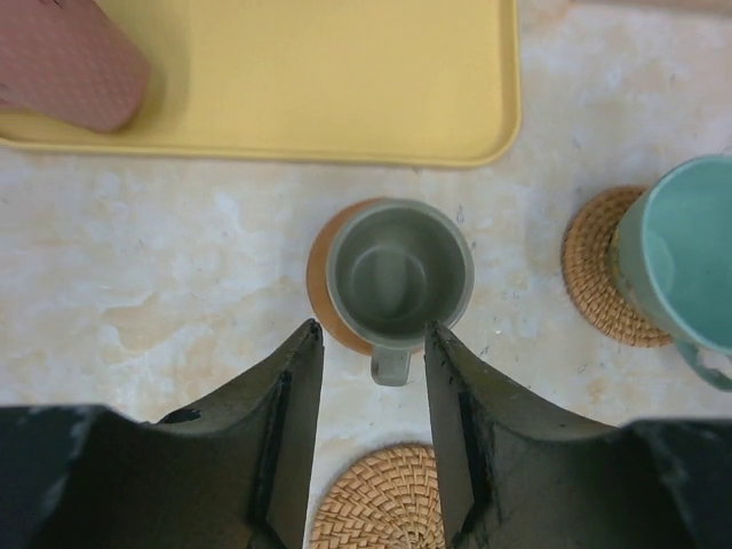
> which direction does the woven coaster at x=601, y=303 need to go to line up with the gripper, right or left as seen in the picture?
left
> Is the pink cup at x=72, y=68 to the left or right of the gripper in the image?
left
> Which direction, right or left, takes the gripper farther from the grey-green cup at x=400, y=273?
left
> In image coordinates, is the blue handle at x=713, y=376 located right or left of the grey-green cup at x=400, y=273?
right
> To reach the blue handle, which vertical direction in the picture must the grey-green cup at x=400, y=273 travel?
down
